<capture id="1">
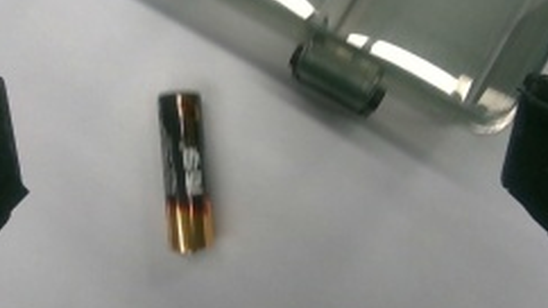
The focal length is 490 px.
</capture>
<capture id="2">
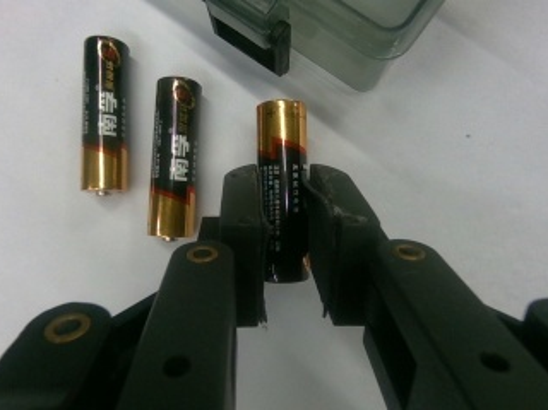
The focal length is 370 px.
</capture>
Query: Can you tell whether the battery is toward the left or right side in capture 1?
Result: left
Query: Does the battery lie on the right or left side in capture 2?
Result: left
